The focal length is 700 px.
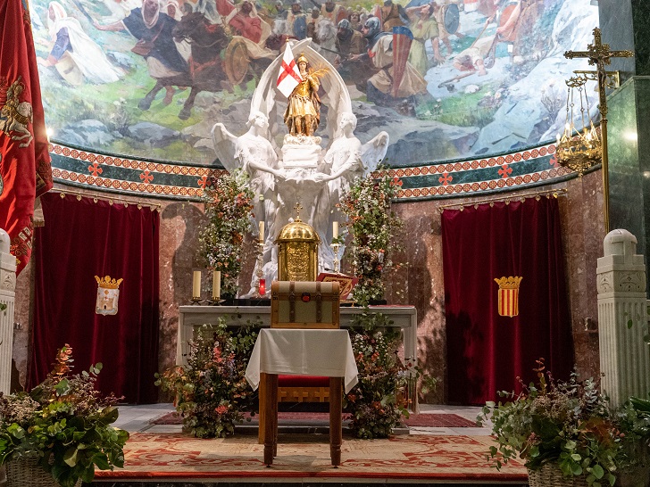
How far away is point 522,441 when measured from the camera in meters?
4.43

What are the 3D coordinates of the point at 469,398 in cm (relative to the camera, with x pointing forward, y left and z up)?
(980, -201, -216)

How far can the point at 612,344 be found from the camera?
460 centimetres

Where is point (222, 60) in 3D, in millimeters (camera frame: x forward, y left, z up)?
(11013, 1614, 2895)

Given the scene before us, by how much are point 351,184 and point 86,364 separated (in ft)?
14.2

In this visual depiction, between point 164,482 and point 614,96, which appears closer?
point 164,482

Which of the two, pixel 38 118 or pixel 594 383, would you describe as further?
pixel 38 118

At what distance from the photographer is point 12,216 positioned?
5406 millimetres

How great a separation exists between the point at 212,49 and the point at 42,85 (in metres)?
2.68

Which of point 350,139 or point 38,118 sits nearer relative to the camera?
point 38,118

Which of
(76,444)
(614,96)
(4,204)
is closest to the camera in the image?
(76,444)

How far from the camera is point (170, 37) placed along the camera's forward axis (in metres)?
10.8

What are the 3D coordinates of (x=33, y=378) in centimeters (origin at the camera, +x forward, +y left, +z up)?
(889, 373, -173)

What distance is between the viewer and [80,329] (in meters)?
9.43

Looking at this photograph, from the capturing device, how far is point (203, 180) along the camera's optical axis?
10710mm

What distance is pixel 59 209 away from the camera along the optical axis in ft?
31.0

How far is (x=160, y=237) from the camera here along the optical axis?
10422mm

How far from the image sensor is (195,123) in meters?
10.9

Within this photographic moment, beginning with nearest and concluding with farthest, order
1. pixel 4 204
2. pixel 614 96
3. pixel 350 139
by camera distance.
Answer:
1. pixel 4 204
2. pixel 614 96
3. pixel 350 139

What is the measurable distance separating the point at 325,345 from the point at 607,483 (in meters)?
1.99

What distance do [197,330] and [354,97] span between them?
531 centimetres

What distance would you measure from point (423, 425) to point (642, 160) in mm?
3491

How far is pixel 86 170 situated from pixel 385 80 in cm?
480
